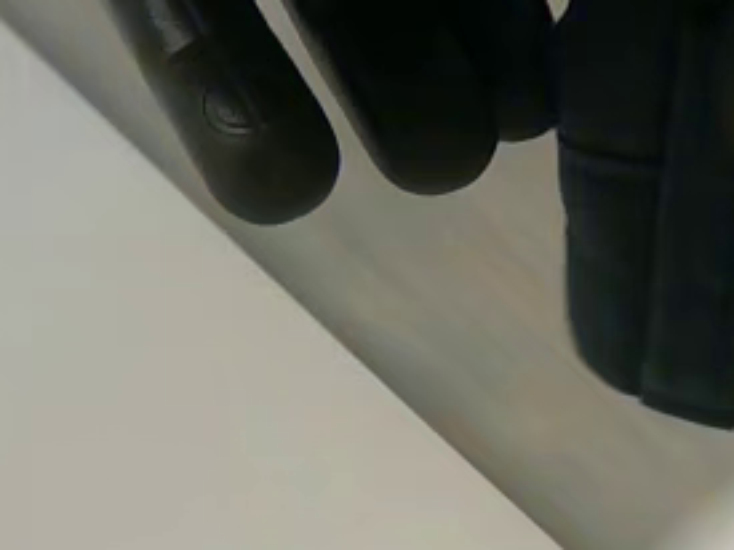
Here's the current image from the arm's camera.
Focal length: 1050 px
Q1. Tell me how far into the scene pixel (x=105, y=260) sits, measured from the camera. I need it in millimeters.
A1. 593 mm

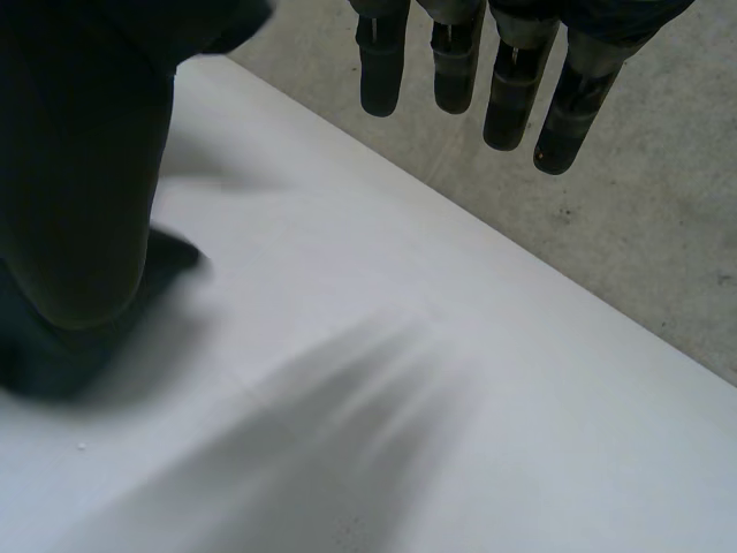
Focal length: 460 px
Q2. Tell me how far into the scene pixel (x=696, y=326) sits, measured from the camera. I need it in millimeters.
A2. 588 mm

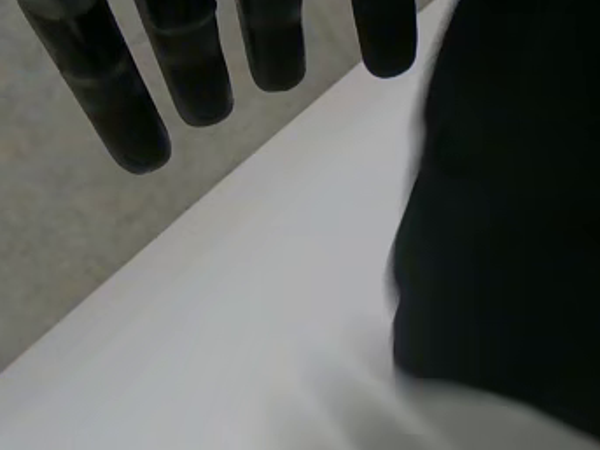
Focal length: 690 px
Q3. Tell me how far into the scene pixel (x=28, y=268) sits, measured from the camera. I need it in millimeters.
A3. 661 mm

